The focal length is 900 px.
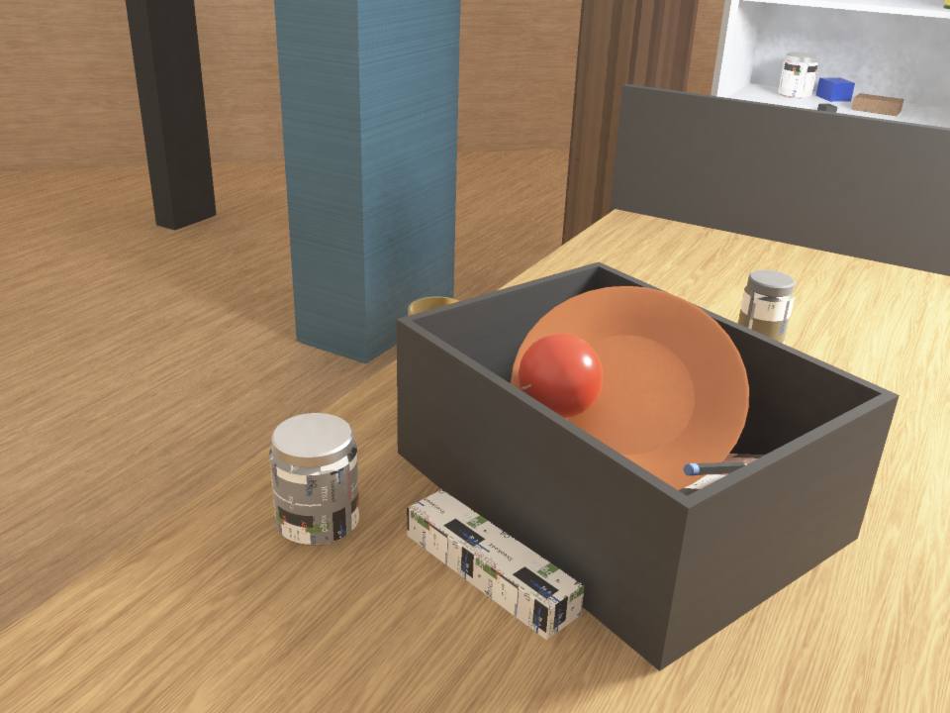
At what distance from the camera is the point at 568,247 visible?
164.5cm

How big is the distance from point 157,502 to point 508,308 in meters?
1.197

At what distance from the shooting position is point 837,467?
82.3 cm

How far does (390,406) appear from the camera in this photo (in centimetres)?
112.7

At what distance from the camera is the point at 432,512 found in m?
0.882

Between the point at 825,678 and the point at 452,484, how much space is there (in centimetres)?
39.8

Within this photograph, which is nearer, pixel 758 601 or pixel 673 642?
pixel 673 642

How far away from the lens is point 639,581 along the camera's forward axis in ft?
2.458

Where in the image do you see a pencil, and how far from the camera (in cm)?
(712, 468), 81.1 cm

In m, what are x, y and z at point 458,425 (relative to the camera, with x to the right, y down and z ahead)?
(-0.017, 0.070, 0.913)

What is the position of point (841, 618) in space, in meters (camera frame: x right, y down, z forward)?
(0.334, 0.239, 0.822)

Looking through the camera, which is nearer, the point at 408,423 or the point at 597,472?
the point at 597,472

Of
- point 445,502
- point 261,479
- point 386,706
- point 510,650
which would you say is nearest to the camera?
point 386,706

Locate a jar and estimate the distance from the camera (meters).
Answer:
(315, 478), 0.844 meters

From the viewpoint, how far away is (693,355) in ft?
3.038

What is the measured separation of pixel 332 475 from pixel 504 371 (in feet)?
0.981

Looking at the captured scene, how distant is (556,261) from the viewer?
5.179 feet

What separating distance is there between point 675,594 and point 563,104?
408.6cm

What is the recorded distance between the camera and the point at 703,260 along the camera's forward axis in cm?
160.6
